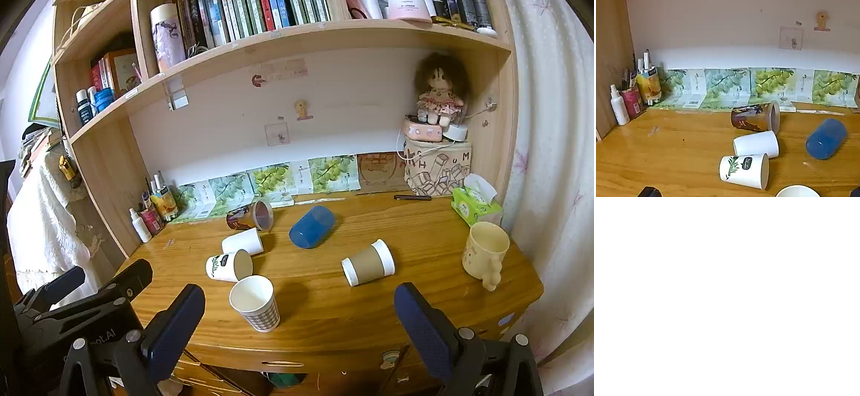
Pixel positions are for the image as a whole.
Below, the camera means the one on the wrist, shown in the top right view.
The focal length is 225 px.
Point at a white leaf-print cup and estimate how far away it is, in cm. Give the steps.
Location: (744, 170)
Endpoints: (744, 155), (744, 186)
Size in the image = 186 - 155 = 31 px
Real size ≈ 5.8 cm
Depth = focal length · real size / size in the image = 225 · 5.8 / 31 = 42.1 cm
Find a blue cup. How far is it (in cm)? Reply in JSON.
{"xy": [826, 138], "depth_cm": 47.0}
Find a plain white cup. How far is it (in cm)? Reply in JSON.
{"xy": [756, 144], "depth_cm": 46.5}
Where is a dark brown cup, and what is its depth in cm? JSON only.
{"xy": [755, 117], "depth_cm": 53.5}
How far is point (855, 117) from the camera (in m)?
0.628
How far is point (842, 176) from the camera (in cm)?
44.2
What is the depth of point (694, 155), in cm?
50.8
